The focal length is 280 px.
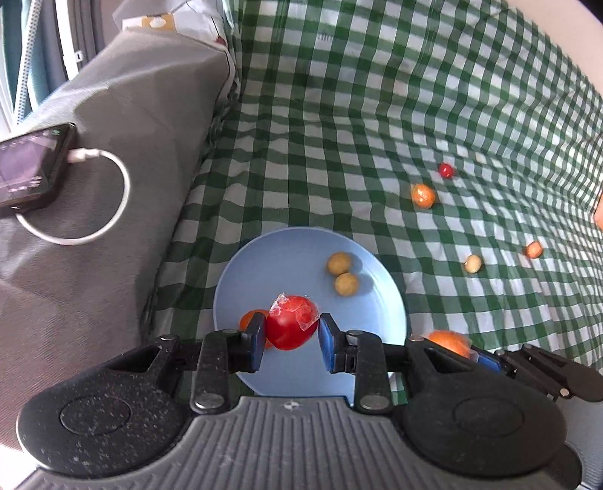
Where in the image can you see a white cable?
(118, 214)

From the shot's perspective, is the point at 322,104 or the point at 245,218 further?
the point at 322,104

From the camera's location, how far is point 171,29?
0.32 m

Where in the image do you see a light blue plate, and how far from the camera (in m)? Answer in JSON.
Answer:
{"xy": [286, 256], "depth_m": 0.301}

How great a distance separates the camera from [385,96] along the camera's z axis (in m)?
0.49

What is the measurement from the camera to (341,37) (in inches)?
15.96

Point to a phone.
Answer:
(28, 168)

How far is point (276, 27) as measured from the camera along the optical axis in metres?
0.39

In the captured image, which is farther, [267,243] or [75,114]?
[267,243]

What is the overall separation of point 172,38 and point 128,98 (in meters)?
0.18

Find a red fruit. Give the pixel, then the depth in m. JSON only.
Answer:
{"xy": [291, 327], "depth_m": 0.135}

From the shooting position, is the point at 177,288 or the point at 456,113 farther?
the point at 456,113

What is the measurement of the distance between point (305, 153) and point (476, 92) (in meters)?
0.45

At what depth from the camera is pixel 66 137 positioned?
13.3 cm

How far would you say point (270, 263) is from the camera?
0.29m

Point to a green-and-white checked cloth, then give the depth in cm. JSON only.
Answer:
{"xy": [339, 124], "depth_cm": 48.1}

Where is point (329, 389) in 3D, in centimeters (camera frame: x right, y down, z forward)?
(3.3, 12.7, 23.5)

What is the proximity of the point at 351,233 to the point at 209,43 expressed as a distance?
33.7 cm

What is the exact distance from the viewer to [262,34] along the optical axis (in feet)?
1.31

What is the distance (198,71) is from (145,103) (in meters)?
0.11

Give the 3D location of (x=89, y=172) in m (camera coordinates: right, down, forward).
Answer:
(-0.136, -0.053, 0.146)

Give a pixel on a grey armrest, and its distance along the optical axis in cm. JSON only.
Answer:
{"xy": [124, 132], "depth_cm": 18.5}

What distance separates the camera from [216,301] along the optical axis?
243 mm
